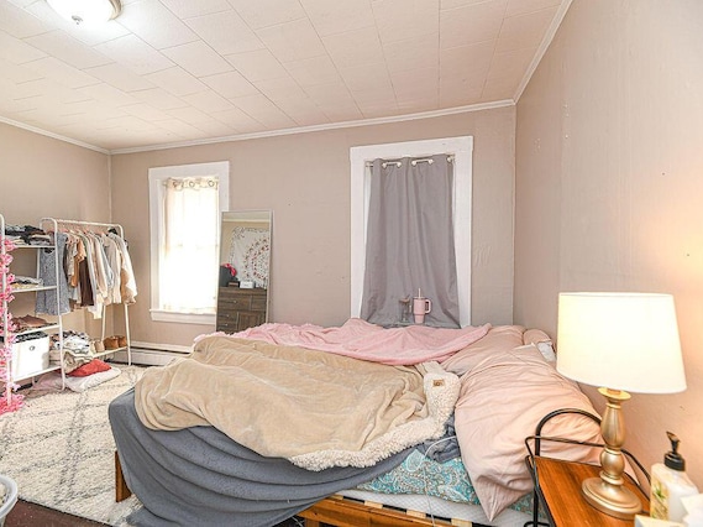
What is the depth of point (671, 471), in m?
0.712
